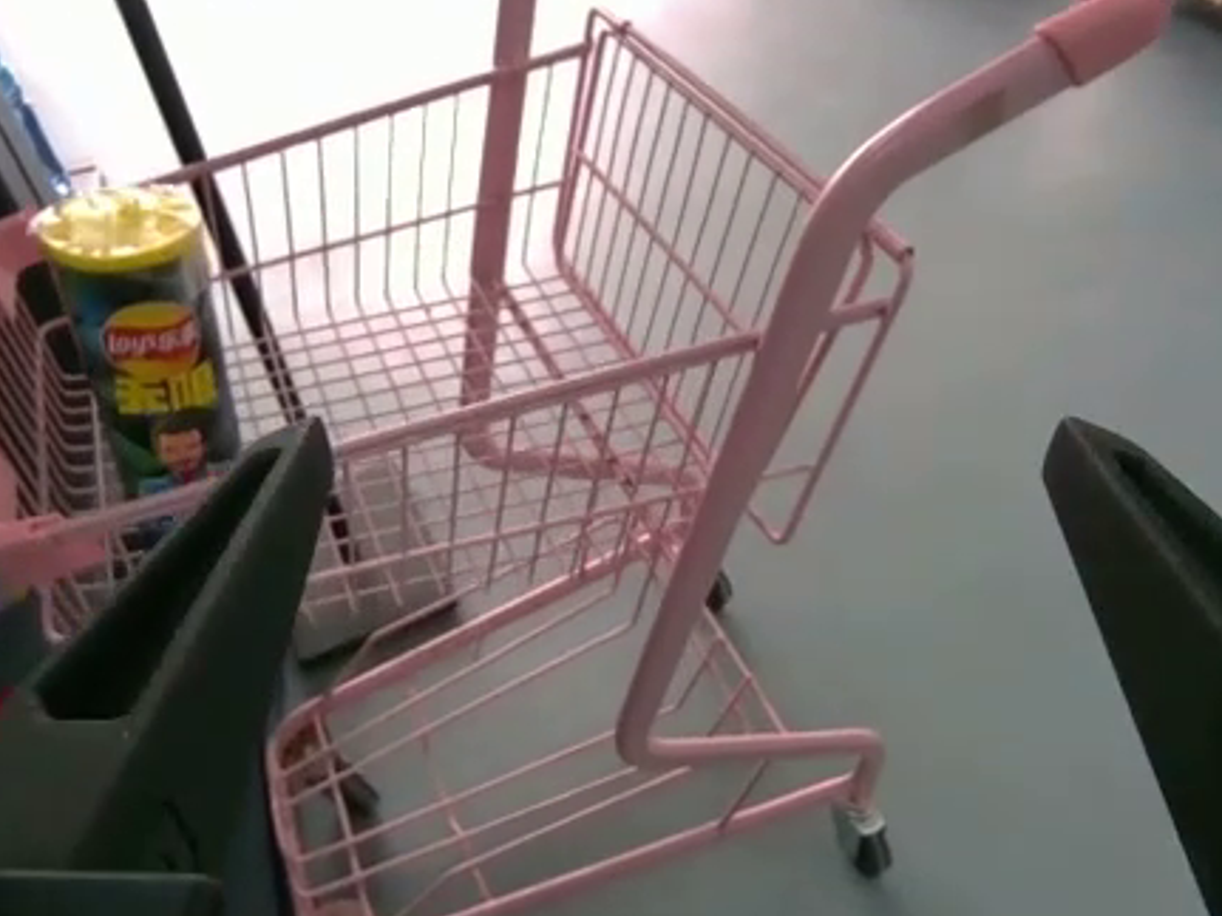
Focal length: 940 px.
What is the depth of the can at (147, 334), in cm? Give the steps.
True span ≈ 6.3 cm
Edges: (83, 357), (211, 312)
Span in pixels = √((211 − 83)² + (357 − 312)²) = 136 px
Depth = focal length × true span / span in pixels = 940 × 6.3 / 136 = 43.5 cm
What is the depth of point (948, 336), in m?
1.729
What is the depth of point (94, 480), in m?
0.575
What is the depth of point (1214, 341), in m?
1.737
